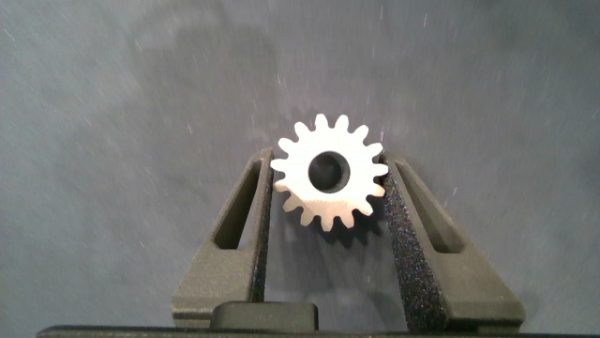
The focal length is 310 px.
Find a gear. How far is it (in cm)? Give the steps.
Location: (334, 145)
Endpoints: (314, 131), (350, 226)
Size in pixels = sqrt((350 - 314)**2 + (226 - 131)**2) = 102 px
True size ~ 3.7 cm
Depth = focal length * true size / size in pixels = 310 * 3.7 / 102 = 11.2 cm
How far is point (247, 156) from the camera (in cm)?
13.7
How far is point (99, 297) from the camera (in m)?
0.136
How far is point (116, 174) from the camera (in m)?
0.137
